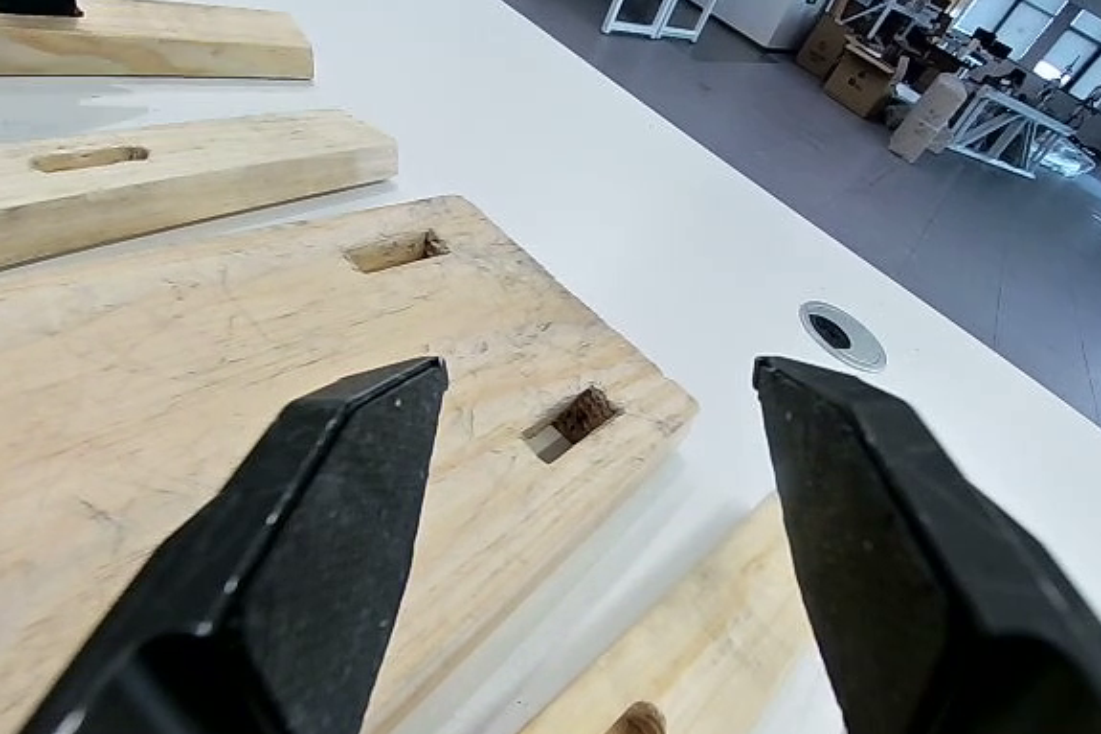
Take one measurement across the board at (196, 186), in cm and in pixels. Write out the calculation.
Actual span ≈ 3.7 cm
Endpoints: (189, 124), (200, 220)
Span in the image = sqrt((200 - 189)^2 + (220 - 124)^2) = 97 px
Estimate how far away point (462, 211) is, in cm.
23.6
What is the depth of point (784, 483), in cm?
9.1
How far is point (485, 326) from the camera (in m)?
0.19
